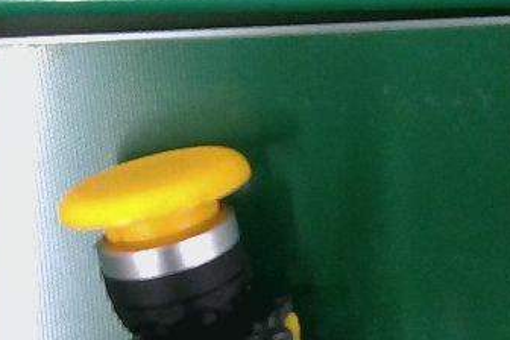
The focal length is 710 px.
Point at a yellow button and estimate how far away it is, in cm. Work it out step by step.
Position in the image: (154, 201)
Opposite edges: (66, 224), (249, 175)
Apparent size = √((249 - 66)² + (224 - 175)²) = 189 px
Physical size ≈ 3.6 cm
Distance from the camera = focal length · physical size / apparent size = 710 · 3.6 / 189 = 13.5 cm
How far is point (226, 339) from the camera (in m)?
0.134
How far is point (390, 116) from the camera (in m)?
0.152
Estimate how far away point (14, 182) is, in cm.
16.0
